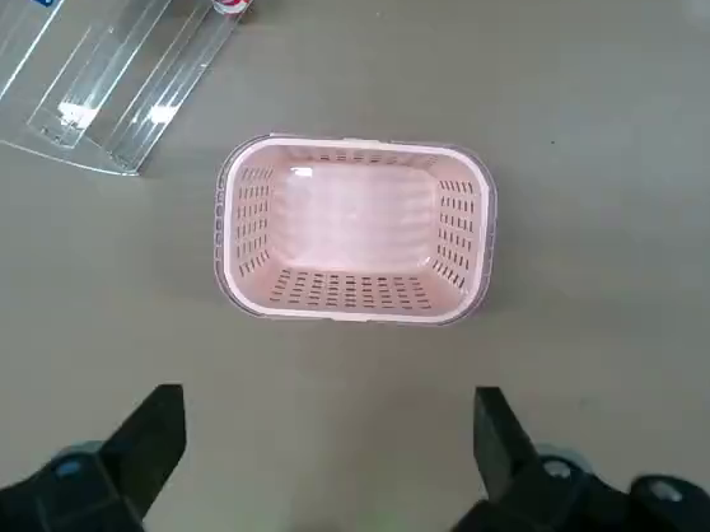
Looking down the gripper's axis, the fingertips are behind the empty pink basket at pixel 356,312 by 39.0 centimetres.
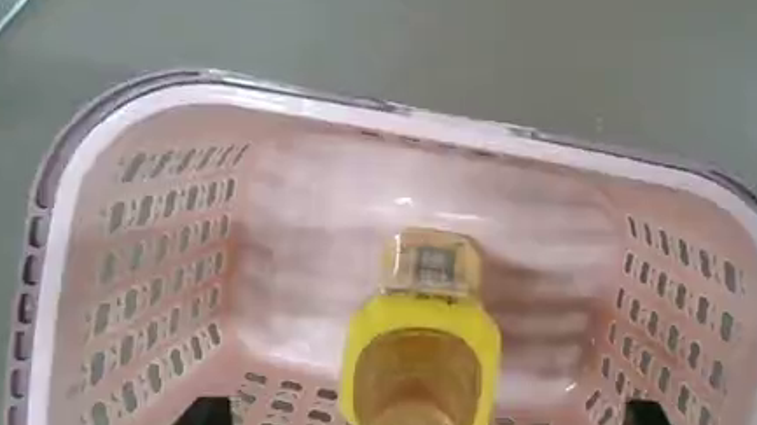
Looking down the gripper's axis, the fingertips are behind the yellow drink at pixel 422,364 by 7.9 centimetres.
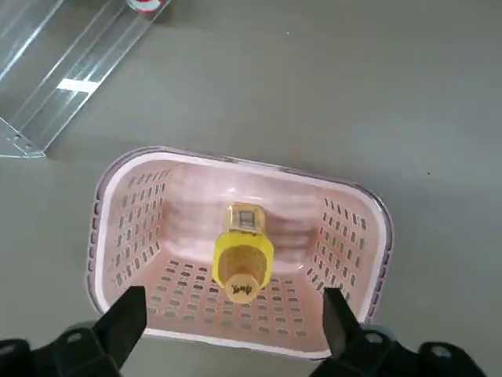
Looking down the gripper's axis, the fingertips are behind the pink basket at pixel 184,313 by 18.5 centimetres.
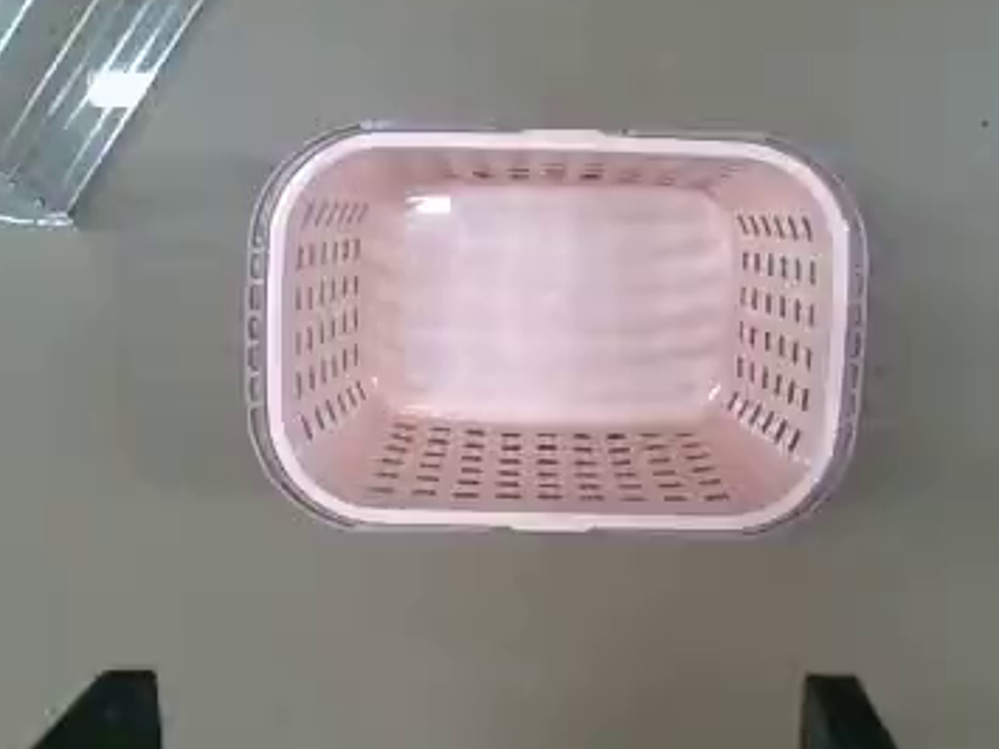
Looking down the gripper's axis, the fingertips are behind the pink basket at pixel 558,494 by 41.7 centimetres.
